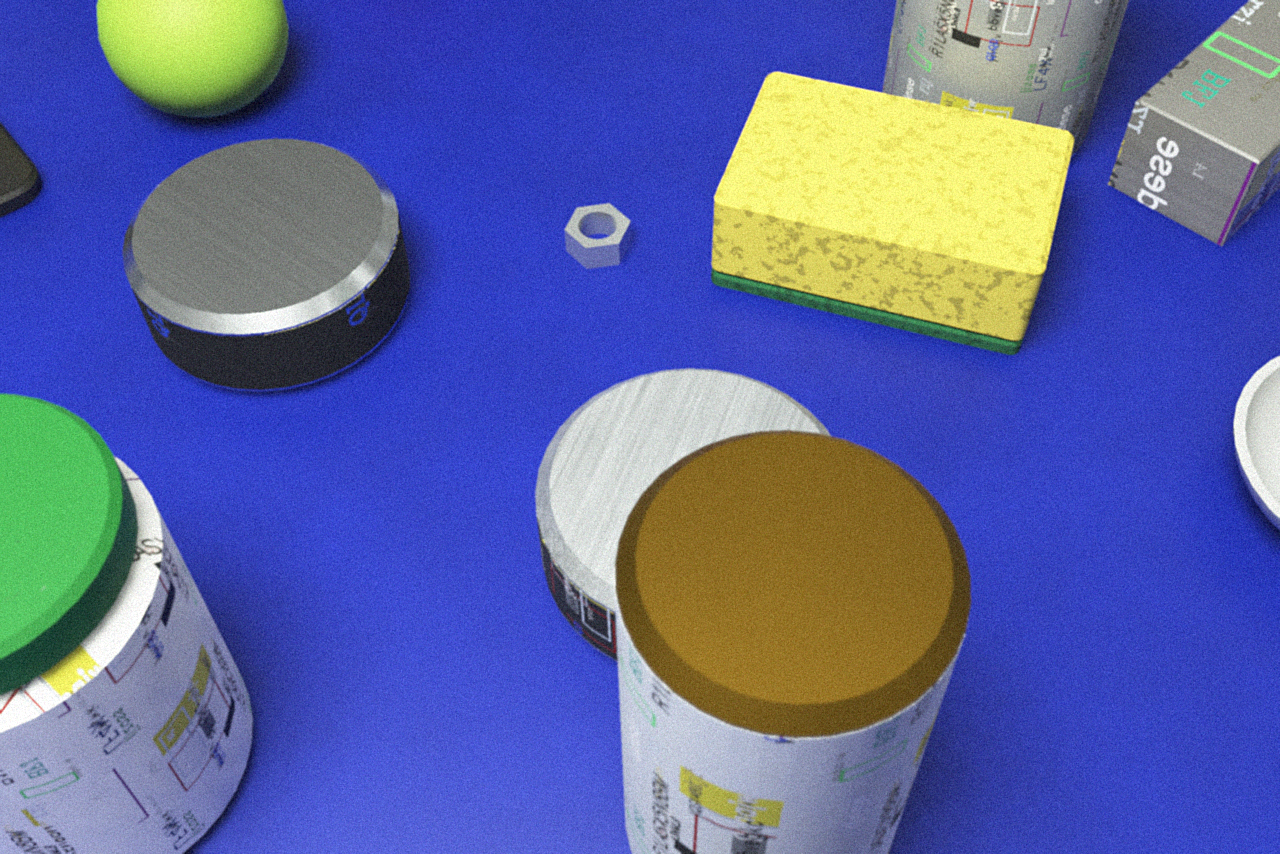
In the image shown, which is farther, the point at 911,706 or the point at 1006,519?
the point at 1006,519

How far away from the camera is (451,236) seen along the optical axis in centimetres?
48.2

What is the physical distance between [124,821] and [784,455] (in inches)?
6.84

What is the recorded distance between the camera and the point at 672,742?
0.866 feet

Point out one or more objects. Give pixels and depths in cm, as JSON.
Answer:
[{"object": "can", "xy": [782, 646], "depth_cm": 24.8}, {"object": "sponge", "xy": [890, 211], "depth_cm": 43.1}]

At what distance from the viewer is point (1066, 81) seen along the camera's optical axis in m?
0.459

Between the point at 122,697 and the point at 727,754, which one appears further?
the point at 122,697

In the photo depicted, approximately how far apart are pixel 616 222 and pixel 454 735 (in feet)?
0.606

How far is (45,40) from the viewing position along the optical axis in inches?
21.62

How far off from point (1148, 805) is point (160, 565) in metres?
0.246

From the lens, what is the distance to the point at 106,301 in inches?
18.32

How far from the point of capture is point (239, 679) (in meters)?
0.362

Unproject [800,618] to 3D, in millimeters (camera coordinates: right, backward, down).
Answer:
(29, -252, 34)

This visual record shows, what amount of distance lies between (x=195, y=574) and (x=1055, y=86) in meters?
0.308

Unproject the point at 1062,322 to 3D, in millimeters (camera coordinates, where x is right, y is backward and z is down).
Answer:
(136, -456, -34)

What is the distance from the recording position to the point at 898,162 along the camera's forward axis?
1.457 feet

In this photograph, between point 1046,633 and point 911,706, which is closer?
point 911,706

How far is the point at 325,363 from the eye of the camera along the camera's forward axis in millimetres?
434
